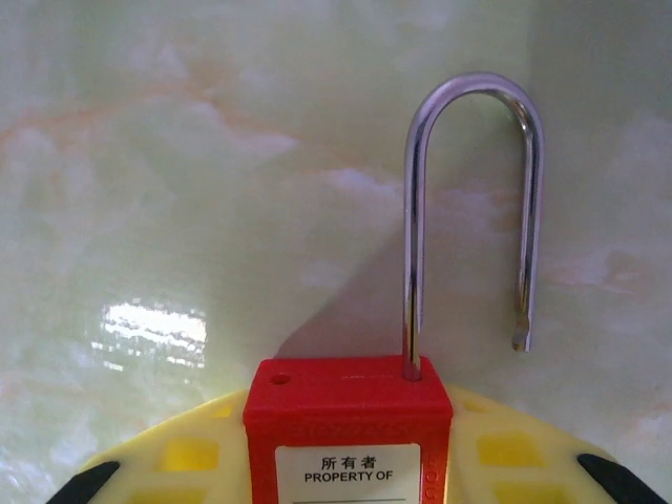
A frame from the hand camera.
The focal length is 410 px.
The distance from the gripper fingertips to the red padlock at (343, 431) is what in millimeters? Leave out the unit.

23

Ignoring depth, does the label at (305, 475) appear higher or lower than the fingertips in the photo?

Lower

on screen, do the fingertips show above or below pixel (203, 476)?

Above

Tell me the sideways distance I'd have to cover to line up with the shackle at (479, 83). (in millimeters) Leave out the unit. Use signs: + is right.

25

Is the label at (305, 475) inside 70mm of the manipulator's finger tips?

Yes

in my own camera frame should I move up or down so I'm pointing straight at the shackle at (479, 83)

up

